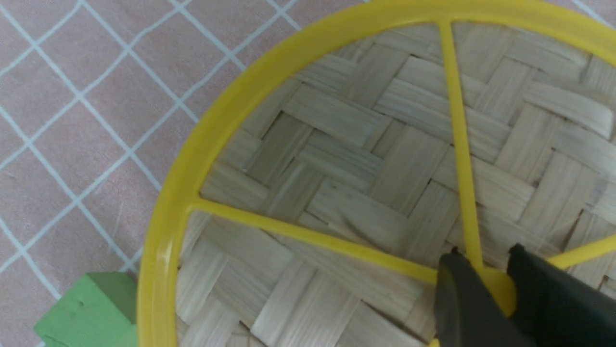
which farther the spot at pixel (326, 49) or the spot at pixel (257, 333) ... The spot at pixel (326, 49)
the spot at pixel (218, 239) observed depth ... 0.15 m
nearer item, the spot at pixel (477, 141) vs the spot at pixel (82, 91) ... The spot at pixel (477, 141)
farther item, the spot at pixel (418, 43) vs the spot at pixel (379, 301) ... The spot at pixel (418, 43)
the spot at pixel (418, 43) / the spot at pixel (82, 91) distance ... 0.23 m
